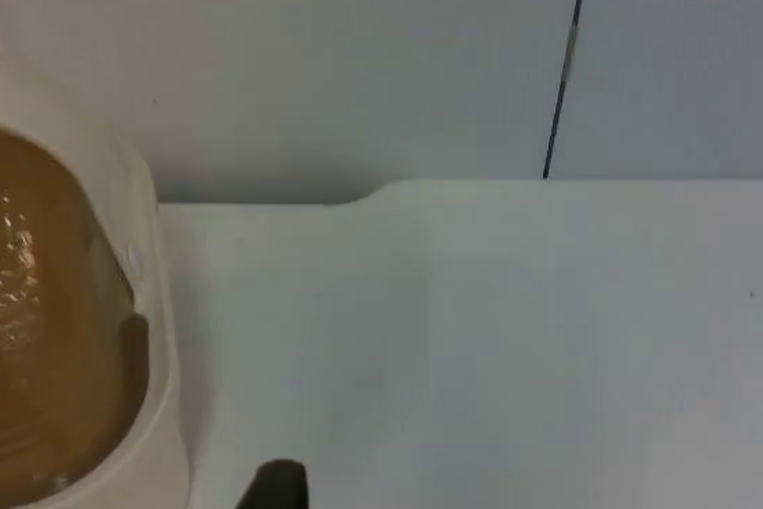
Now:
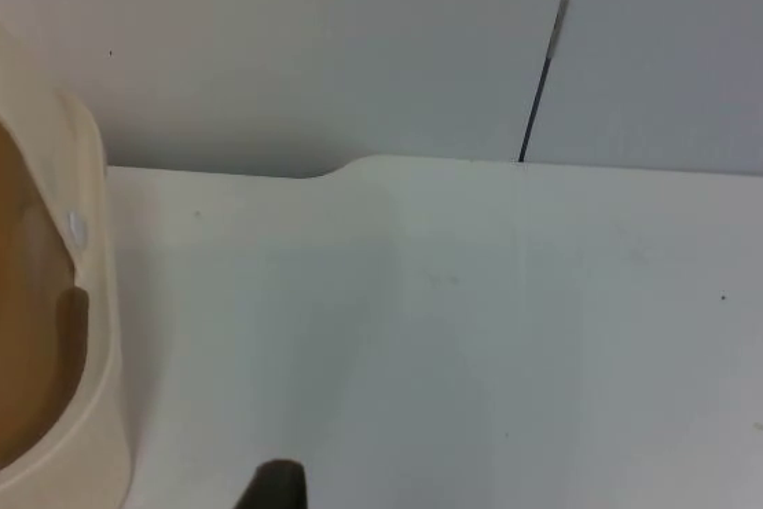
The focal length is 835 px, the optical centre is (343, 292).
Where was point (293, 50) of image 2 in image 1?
[323, 86]
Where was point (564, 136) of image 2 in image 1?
[585, 153]
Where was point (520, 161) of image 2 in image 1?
[544, 178]
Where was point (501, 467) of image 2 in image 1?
[538, 470]
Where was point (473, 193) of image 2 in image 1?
[500, 211]
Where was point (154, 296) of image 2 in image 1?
[202, 322]
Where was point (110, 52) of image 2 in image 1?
[153, 98]
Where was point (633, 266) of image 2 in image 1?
[658, 273]
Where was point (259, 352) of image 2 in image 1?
[302, 371]
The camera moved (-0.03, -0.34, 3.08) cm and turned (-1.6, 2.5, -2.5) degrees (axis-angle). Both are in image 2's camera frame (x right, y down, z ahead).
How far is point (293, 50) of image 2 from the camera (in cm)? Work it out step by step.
Match in image 1: (323, 86)
Lens distortion: small
With the camera's turn undone = (323, 86) rotated by (1.6, -2.5, 2.5) degrees = (296, 59)
Disparity in y = 59 - 50 = 9 px, too small to triangulate
Depth ≈ 54.9 cm
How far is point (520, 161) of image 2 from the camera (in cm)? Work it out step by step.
Match in image 1: (544, 178)
Lens distortion: small
With the camera's turn undone = (544, 178) rotated by (1.6, -2.5, 2.5) degrees = (512, 163)
Disparity in x = 512 - 520 = -8 px, too small to triangulate
Depth ≈ 62.7 cm
